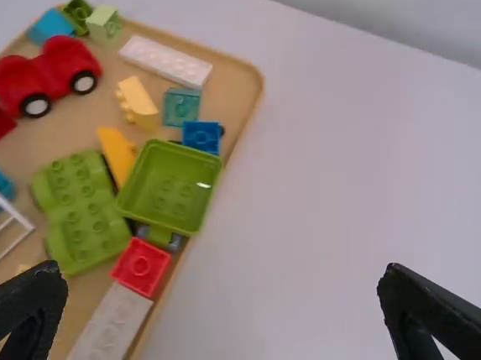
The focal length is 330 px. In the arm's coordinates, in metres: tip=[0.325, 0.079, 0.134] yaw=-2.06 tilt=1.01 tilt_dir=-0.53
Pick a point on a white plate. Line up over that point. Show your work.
White plate: at (166, 61)
Spot straight below the gripper: (208, 330)
Gap right in the picture ≈ -0.048 m
Gap up in the picture ≈ 0.251 m
Picture right, in the arm's axes = (cos(yaw), sin(yaw)) = (cos(-2.06), sin(-2.06)) = (-0.470, -0.883)
Picture up, in the arm's axes = (-sin(yaw), cos(yaw)) = (0.883, -0.470)
Move = gap right × picture right + gap up × picture up = -0.048 × (-0.470, -0.883) + 0.251 × (0.883, -0.470) = (0.244, -0.076) m
Goal = tip + move = (0.325, 0.079) + (0.244, -0.076) = (0.569, 0.003) m
Length of the move = √(0.244² + (-0.076)²) = 0.256 m
Already lined up (within 0.02 m)? 0.256 ≥ 0.02, so no
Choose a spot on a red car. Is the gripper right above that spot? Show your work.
Red car: at (46, 75)
Spot straight below the gripper: (208, 330)
Gap right in the picture ≈ -0.161 m
Gap up in the picture ≈ 0.217 m
Picture right, in the arm's axes = (cos(yaw), sin(yaw)) = (cos(-2.06), sin(-2.06)) = (-0.470, -0.883)
Picture up, in the arm's axes = (-sin(yaw), cos(yaw)) = (0.883, -0.470)
Move = gap right × picture right + gap up × picture up = -0.161 × (-0.470, -0.883) + 0.217 × (0.883, -0.470) = (0.267, 0.040) m
Goal = tip + move = (0.325, 0.079) + (0.267, 0.040) = (0.592, 0.119) m
Length of the move = √(0.267² + 0.040²) = 0.270 m
Lined up (within 0.02 m)? 0.270 ≥ 0.02, so no
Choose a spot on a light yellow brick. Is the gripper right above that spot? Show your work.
Light yellow brick: at (138, 104)
Spot straight below the gripper: (208, 330)
Gap right in the picture ≈ -0.066 m
Gap up in the picture ≈ 0.177 m
Picture right, in the arm's axes = (cos(yaw), sin(yaw)) = (cos(-2.06), sin(-2.06)) = (-0.470, -0.883)
Picture up, in the arm's axes = (-sin(yaw), cos(yaw)) = (0.883, -0.470)
Move = gap right × picture right + gap up × picture up = -0.066 × (-0.470, -0.883) + 0.177 × (0.883, -0.470) = (0.187, -0.025) m
Goal = tip + move = (0.325, 0.079) + (0.187, -0.025) = (0.512, 0.054) m
Length of the move = √(0.187² + (-0.025)²) = 0.189 m
Lined up (within 0.02 m)? 0.189 ≥ 0.02, so no
